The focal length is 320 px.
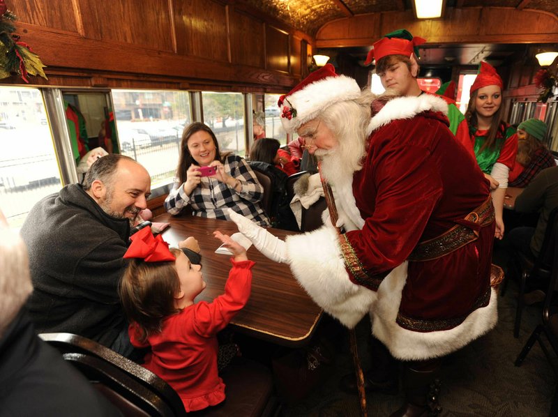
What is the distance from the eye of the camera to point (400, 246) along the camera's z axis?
102 centimetres

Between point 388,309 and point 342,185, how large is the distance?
0.59 m

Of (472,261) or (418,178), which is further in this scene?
(472,261)

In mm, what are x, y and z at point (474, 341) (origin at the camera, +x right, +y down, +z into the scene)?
(1486, 1009, 2408)

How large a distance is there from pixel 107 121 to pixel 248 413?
2226mm

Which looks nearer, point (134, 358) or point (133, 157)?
point (134, 358)

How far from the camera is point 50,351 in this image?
1.50 ft

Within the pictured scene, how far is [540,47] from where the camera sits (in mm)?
5852

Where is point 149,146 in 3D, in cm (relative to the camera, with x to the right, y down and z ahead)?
(-127, -61, 311)

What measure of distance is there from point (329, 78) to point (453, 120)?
5.15 feet

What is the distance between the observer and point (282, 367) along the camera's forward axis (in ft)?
5.11

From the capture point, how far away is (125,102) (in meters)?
2.68

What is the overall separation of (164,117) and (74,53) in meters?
1.17

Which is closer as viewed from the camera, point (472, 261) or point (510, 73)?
point (472, 261)

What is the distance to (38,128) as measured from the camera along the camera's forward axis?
81.0 inches

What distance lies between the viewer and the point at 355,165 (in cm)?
125

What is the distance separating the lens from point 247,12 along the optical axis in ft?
13.9

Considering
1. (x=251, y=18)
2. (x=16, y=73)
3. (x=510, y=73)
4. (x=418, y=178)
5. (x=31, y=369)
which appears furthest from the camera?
(x=510, y=73)

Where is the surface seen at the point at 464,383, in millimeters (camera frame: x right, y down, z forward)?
(1212, 1144, 2068)

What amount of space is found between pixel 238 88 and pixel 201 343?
3.76m

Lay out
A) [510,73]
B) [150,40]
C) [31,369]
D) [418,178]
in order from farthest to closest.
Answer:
[510,73]
[150,40]
[418,178]
[31,369]

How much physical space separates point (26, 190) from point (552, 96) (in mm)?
7030

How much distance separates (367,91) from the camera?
132cm
